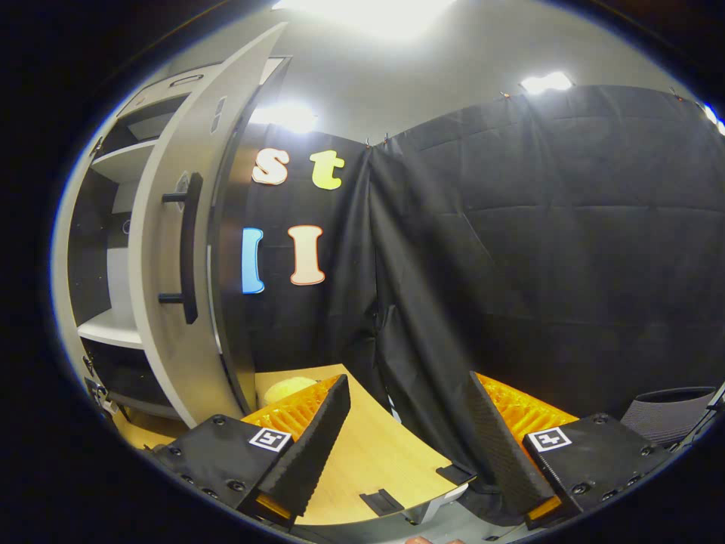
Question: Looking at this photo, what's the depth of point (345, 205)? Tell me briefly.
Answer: About 46.4 inches.

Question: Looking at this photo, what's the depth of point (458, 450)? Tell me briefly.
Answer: About 25.0 inches.

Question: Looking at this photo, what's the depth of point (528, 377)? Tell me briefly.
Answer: About 19.7 inches.

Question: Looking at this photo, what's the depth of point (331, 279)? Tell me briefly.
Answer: About 44.6 inches.

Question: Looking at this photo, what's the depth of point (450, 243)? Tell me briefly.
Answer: About 29.9 inches.

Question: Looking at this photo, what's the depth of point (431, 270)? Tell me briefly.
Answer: About 33.0 inches.

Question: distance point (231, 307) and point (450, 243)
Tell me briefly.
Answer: Straight line: 26.6 inches.

